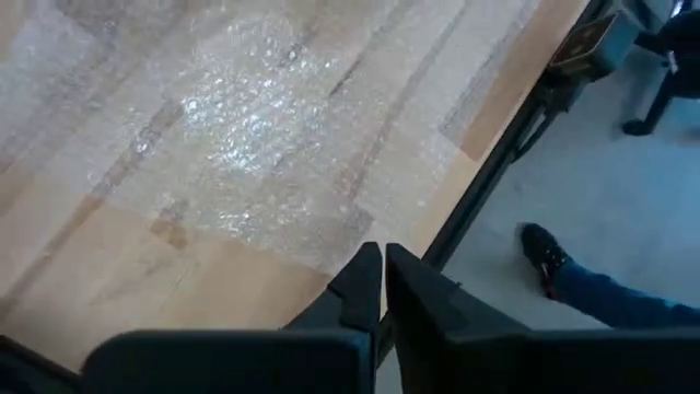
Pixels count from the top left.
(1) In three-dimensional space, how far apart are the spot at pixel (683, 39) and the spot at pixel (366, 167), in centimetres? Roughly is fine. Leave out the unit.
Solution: 145
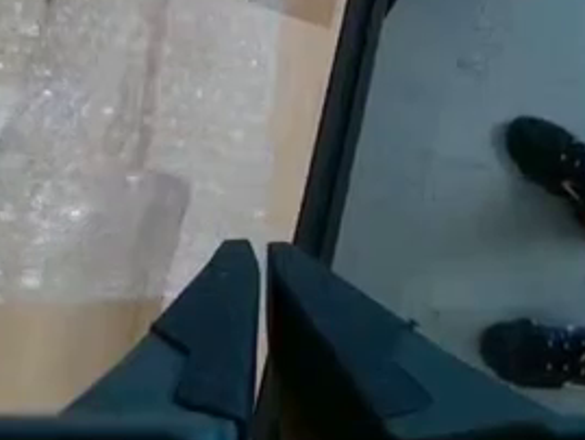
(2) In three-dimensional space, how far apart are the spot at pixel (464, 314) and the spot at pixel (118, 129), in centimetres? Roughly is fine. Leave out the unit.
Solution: 103
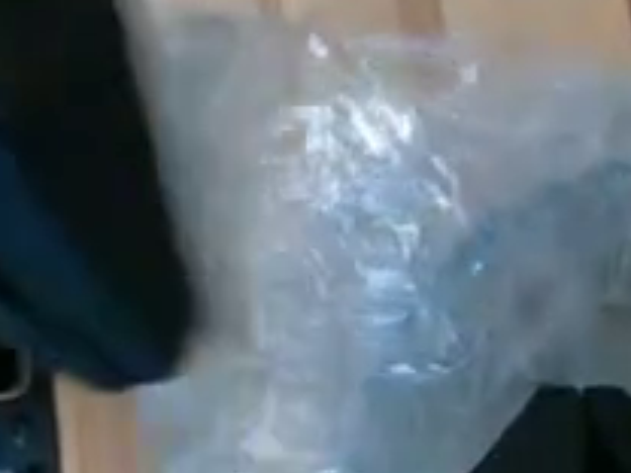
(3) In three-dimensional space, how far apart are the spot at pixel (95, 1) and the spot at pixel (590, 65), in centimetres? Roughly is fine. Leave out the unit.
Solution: 13
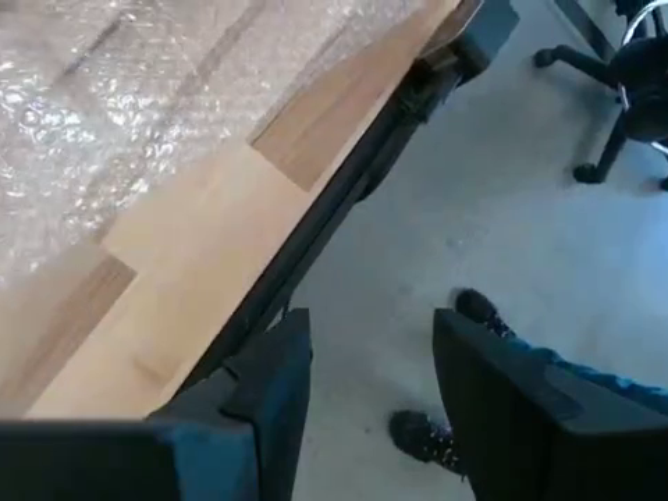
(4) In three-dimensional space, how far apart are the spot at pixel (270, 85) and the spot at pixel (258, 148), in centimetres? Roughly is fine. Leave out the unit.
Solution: 4
